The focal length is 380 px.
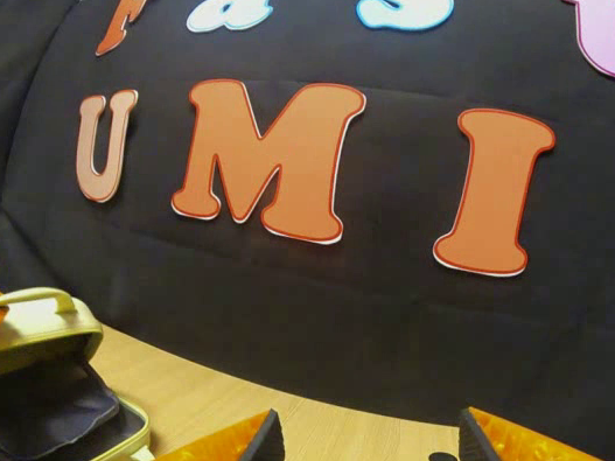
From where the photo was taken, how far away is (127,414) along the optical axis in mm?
468

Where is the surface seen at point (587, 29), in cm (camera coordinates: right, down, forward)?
(47.8, -43.2, 44.2)

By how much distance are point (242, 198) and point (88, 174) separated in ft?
1.587

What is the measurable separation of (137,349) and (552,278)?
0.898 metres

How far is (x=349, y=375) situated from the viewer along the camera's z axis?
25.79 inches

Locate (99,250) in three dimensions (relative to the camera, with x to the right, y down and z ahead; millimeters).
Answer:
(-526, 48, 841)

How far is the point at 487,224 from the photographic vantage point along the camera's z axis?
54.1 centimetres

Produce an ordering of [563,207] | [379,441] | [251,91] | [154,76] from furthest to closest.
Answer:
[154,76] → [251,91] → [379,441] → [563,207]

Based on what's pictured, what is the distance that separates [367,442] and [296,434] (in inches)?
4.86

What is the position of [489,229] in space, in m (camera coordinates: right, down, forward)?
(0.284, -0.004, 0.540)

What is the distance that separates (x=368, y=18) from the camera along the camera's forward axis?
58.6cm

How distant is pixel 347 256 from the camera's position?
624 millimetres

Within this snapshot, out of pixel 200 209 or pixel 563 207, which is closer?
pixel 563 207

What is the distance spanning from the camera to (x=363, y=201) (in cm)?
60.5

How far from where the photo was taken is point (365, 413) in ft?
2.142

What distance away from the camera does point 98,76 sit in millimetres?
831

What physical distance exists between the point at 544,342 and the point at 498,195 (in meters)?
0.300

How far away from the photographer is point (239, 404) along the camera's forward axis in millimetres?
647

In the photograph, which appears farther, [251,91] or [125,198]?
[125,198]

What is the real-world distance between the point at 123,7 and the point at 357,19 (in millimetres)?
745

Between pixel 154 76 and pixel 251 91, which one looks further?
pixel 154 76

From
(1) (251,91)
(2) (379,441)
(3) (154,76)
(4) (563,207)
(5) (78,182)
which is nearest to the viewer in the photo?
(4) (563,207)

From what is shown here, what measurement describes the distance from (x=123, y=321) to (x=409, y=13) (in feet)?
3.264
